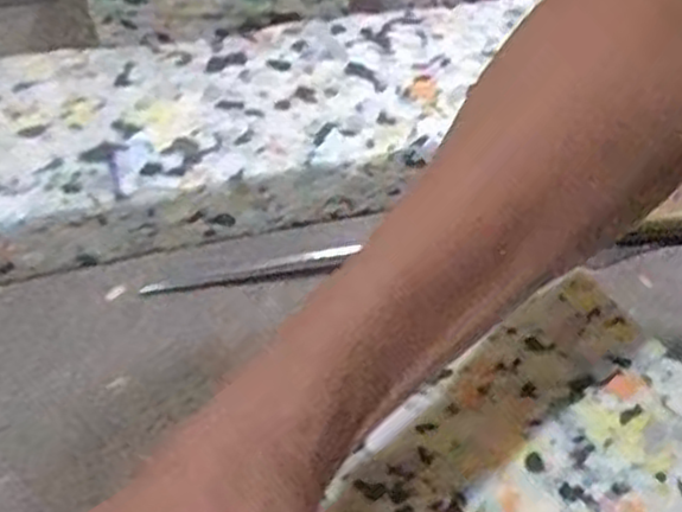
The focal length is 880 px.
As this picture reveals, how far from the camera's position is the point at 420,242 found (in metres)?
0.279

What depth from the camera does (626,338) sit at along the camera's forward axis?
40.5cm

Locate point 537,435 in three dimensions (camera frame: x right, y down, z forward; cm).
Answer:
(8.5, 7.8, 37.1)

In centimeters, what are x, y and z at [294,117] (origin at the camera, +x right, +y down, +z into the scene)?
(-2.5, -8.0, 53.5)

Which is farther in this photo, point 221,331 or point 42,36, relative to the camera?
point 42,36

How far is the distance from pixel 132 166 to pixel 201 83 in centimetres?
8.1

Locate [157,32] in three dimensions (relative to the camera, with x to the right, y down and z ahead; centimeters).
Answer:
(-11.8, -14.6, 61.6)

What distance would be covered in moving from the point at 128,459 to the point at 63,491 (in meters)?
0.031

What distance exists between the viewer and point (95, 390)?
459mm

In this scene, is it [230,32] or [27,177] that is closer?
[27,177]

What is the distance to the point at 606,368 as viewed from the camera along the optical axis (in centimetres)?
39.1

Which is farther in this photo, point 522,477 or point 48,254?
point 48,254

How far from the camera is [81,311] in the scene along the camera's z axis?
49.4 centimetres

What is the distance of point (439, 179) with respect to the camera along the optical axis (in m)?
0.292

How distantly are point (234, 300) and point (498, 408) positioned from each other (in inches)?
6.87

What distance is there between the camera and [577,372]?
1.288ft

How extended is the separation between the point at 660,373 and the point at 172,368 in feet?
0.803

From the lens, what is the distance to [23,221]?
0.488 meters

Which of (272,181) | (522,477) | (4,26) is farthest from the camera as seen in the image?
(4,26)

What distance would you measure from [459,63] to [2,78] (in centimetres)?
27.6

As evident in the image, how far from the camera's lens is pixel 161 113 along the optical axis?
543 millimetres

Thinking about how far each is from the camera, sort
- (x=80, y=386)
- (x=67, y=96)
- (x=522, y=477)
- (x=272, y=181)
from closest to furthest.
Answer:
1. (x=522, y=477)
2. (x=80, y=386)
3. (x=272, y=181)
4. (x=67, y=96)

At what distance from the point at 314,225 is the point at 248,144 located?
60 millimetres
